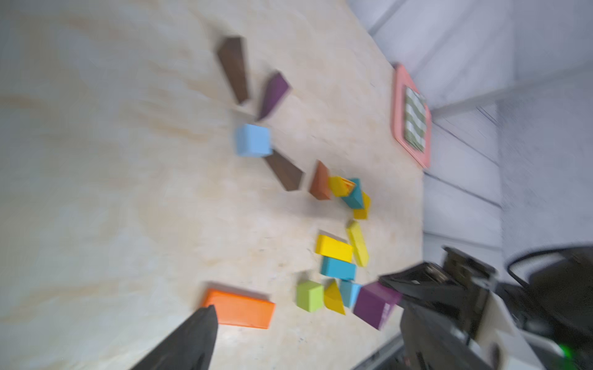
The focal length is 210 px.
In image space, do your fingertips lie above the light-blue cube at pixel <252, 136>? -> No.
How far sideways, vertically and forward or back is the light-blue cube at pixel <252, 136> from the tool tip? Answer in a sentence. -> The hand-frame displacement from the fingertips to the light-blue cube at pixel <252, 136> is 5.9 centimetres left, 3.8 centimetres up and 17.7 centimetres forward.
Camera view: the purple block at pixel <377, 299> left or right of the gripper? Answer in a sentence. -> To line up with the purple block at pixel <377, 299>, the gripper must shift right.
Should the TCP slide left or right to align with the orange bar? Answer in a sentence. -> The side of the gripper that the orange bar is on is the left.
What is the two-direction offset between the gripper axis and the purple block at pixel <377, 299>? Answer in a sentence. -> The in-plane displacement from the gripper axis to the purple block at pixel <377, 299> amounts to 6.6 centimetres right and 7.4 centimetres down.
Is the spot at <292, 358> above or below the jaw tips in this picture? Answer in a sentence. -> In the picture, the spot at <292, 358> is below the jaw tips.
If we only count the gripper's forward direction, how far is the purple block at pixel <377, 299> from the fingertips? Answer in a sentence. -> For the fingertips to be even with the purple block at pixel <377, 299>, the arm must advance 6.5 centimetres.
